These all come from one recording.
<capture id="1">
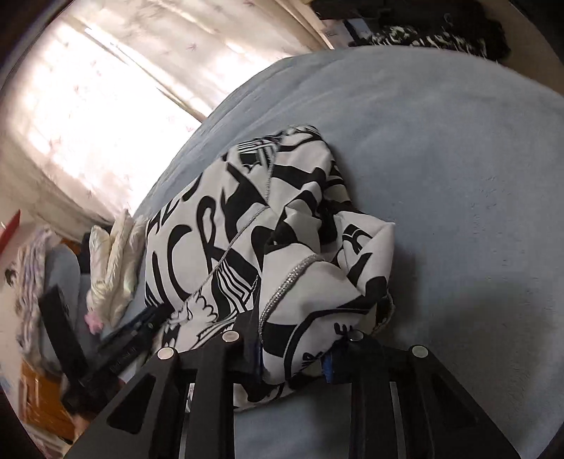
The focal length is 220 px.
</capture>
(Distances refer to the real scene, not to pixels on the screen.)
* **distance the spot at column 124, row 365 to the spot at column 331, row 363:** 21.3 cm
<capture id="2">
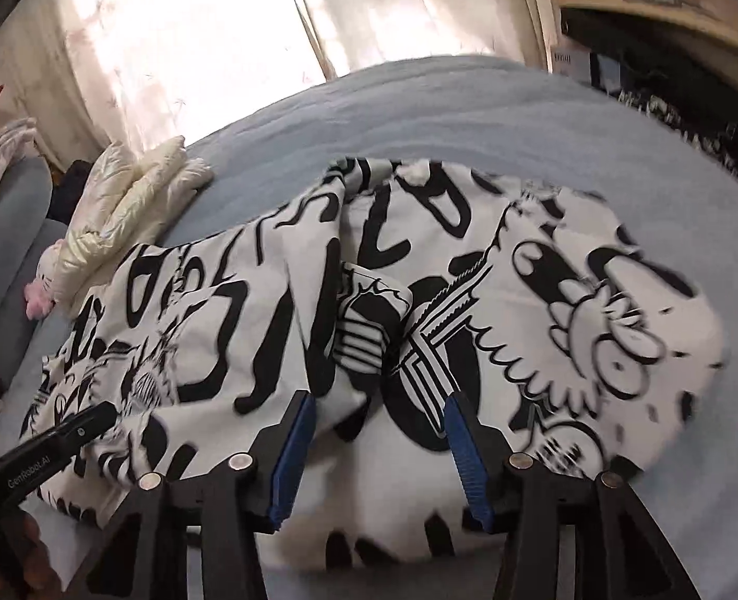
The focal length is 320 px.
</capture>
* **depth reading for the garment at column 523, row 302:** 17.7 cm
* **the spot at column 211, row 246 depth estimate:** 34.9 cm
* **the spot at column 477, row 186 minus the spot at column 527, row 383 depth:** 11.3 cm
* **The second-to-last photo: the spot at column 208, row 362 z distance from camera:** 6.7 cm
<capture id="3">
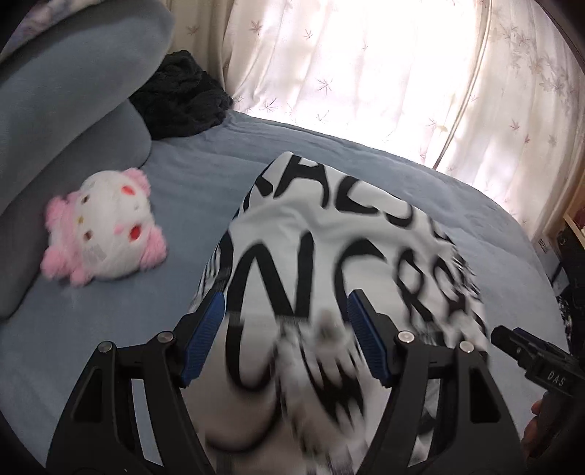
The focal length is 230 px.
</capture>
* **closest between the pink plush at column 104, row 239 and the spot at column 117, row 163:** The pink plush at column 104, row 239
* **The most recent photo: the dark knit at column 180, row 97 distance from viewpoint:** 67.9 cm
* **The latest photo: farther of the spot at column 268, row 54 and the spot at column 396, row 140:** The spot at column 396, row 140
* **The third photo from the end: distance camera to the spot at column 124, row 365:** 14.9 cm
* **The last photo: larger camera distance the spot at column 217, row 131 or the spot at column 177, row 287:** The spot at column 217, row 131
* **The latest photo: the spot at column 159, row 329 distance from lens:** 26.1 cm
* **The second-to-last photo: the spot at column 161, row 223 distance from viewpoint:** 53.4 cm
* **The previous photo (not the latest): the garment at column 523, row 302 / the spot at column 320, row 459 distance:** 14.7 cm
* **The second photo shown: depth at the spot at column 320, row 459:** 15.3 cm
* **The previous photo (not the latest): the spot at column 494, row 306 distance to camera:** 18.4 cm
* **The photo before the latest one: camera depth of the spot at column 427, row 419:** 15.7 cm
